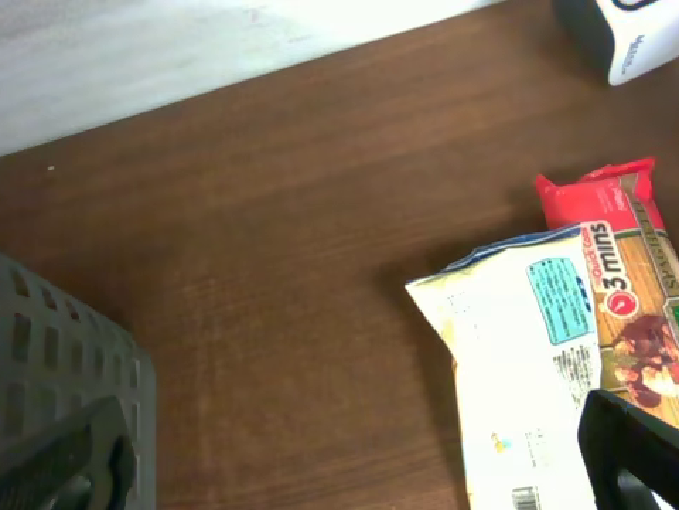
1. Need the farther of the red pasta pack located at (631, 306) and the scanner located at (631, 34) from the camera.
The scanner is the more distant one.
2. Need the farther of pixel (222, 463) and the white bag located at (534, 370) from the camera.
Pixel (222, 463) is the more distant one.
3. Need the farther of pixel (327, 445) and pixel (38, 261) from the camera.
Pixel (38, 261) is the more distant one.
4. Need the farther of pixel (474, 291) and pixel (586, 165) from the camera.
Pixel (586, 165) is the more distant one.
